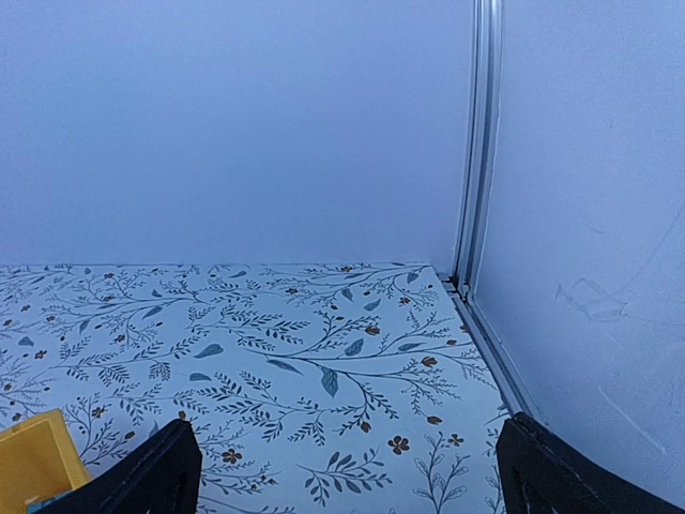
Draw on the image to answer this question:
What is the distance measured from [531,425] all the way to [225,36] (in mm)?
502

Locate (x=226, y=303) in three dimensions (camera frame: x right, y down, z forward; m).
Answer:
(-0.145, 0.060, 0.433)

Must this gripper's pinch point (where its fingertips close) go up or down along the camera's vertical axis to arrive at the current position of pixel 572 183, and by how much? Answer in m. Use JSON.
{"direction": "up", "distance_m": 0.118}

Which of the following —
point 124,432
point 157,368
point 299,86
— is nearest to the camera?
point 124,432

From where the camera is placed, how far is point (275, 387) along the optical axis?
31.0 cm

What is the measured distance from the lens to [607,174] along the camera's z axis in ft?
0.780

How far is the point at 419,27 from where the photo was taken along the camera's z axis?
15.96 inches

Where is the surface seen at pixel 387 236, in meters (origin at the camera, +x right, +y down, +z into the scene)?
(0.063, -0.027, 0.523)

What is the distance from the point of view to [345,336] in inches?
14.92

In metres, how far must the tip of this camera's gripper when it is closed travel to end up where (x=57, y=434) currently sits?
0.186

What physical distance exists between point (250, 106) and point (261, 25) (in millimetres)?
111

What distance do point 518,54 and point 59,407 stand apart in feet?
2.023

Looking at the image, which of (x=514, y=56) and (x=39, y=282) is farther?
(x=39, y=282)

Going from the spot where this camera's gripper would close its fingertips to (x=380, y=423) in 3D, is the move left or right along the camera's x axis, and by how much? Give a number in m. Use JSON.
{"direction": "right", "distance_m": 0.028}

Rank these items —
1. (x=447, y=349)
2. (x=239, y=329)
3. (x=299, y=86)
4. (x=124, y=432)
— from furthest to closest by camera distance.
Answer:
(x=299, y=86) → (x=239, y=329) → (x=447, y=349) → (x=124, y=432)

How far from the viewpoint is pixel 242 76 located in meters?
0.424

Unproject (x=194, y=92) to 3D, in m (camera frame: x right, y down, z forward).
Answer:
(-0.201, -0.217, 0.428)

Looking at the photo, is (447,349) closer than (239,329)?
Yes

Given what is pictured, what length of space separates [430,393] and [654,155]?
26.5 cm

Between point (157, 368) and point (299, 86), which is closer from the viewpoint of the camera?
point (157, 368)

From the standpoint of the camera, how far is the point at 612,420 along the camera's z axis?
8.51 inches

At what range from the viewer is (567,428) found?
0.272 metres

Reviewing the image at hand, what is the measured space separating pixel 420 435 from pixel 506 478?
0.615ft

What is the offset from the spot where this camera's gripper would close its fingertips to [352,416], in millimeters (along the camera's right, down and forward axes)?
(6, 80, 187)

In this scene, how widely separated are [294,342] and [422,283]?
0.658ft

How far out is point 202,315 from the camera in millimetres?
406

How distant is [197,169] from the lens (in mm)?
471
